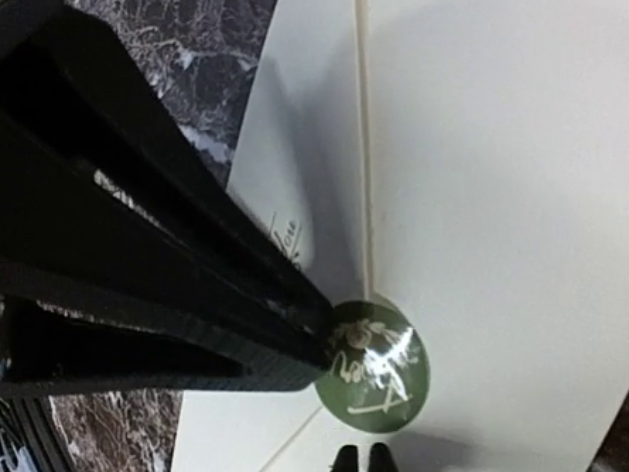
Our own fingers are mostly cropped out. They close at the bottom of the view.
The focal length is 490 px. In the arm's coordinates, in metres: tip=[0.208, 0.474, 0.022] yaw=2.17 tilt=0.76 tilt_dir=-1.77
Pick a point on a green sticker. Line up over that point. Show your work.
Green sticker: at (372, 389)
Spot straight below the gripper: (384, 449)
Gap right in the image ~ -0.001 m
Gap up in the image ~ 0.015 m
Image right, in the arm's axes = (cos(yaw), sin(yaw)) = (cos(2.17), sin(2.17)) = (-0.564, 0.826)
Image up, in the arm's axes = (-sin(yaw), cos(yaw)) = (-0.826, -0.564)
Move = gap right * image right + gap up * image up = -0.001 * (-0.564, 0.826) + 0.015 * (-0.826, -0.564) = (-0.012, -0.009) m
Target = tip + move = (0.208, 0.474) + (-0.012, -0.009) = (0.196, 0.465) m
Distance to move = sqrt((-0.012)**2 + (-0.009)**2) = 0.015 m
Lined up before the move (within 0.02 m)? 0.015 < 0.02, so yes
